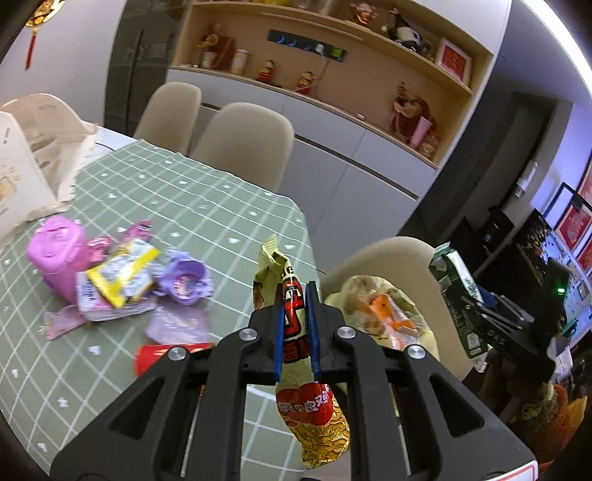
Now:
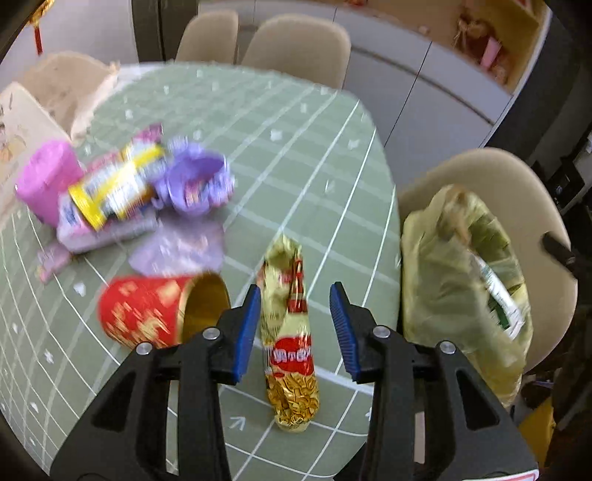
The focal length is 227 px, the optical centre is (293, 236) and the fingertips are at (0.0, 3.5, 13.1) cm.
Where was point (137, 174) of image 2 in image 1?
[145, 270]
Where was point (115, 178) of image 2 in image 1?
[128, 271]
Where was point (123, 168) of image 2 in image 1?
[132, 264]
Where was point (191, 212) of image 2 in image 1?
[185, 301]
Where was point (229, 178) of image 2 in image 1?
[209, 279]
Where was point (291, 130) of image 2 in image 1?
[245, 233]
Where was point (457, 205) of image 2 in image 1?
[361, 288]
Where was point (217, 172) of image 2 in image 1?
[202, 276]
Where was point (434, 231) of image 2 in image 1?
[343, 308]
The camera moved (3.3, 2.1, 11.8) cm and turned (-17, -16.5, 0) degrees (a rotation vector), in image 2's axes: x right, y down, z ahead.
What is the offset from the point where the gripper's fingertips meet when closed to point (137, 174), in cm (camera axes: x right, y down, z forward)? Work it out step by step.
In image 1: (145, 270)
Lens distortion: noticeable, but triangulation still works here
Corrected for the turn = (145, 270) rotated by (17, 16.5, 0) degrees = (226, 202)
Shift in x = 226 - 137 = 89 px
Pixels from centre = 226 - 293 = -67 px
Depth = (focal length × move right - pixels from centre × move ahead) / shift = (227 × 3.3 - (-67) × 11.8) / 89 = (749.1 - (-790.6)) / 89 = 1539.7 / 89 = 17.3 cm
Right of the camera ≈ -14.8 cm
Down from the camera ≈ -5.9 cm
Offset = (right, down, depth) - fingertips = (-14.8, -5.9, 17.3) - (0.0, 3.5, 13.1) = (-14.8, -9.4, 4.2) cm
Would the fingertips close on that exact spot? no
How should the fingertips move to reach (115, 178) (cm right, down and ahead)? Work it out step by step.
In image 1: (128, 271)
Lens distortion: too large to triangulate
Depth ≈ 15.7 cm
Right of the camera ≈ -16.5 cm
Down from the camera ≈ -5.4 cm
Offset = (right, down, depth) - fingertips = (-16.5, -5.4, 15.7) - (0.0, 3.5, 13.1) = (-16.5, -8.9, 2.6) cm
Would the fingertips close on that exact spot? no
